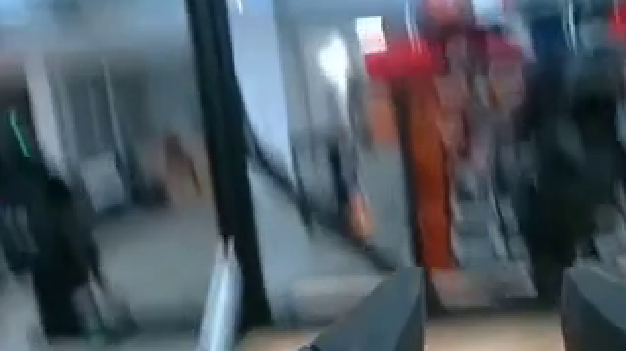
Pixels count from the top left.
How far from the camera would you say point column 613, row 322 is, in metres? 0.07 meters
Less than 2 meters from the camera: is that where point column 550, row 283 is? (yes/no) Yes
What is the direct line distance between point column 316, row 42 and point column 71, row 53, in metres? 1.83 meters
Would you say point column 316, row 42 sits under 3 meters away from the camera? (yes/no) No
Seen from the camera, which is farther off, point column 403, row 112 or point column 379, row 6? Point column 379, row 6
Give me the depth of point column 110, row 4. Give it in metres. 5.02 meters
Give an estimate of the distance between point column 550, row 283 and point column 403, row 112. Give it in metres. 1.95 meters
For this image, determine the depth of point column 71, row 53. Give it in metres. 5.06 meters
